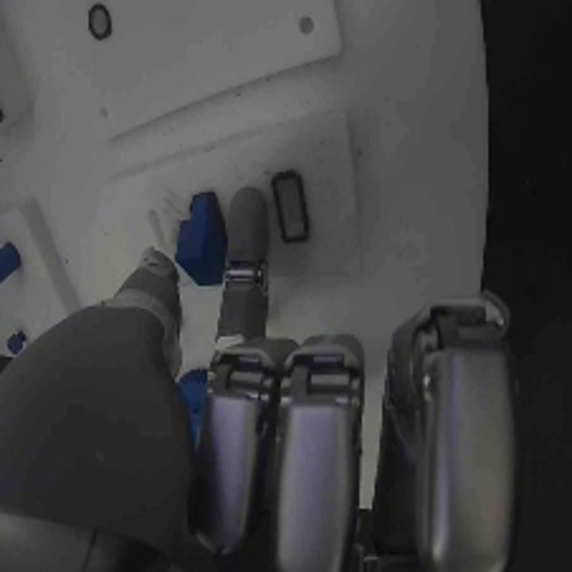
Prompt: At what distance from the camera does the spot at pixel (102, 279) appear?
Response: 17.3 centimeters or so.

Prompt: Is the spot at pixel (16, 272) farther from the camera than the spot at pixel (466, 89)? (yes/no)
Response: yes

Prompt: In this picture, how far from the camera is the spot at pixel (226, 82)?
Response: I'd estimate 10.9 centimeters.

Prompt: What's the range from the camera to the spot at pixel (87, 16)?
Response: Roughly 10.3 centimeters from the viewpoint.

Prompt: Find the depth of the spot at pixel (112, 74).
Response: Approximately 11.3 centimeters.

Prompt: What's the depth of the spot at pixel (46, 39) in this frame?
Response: 11.4 centimeters, roughly.

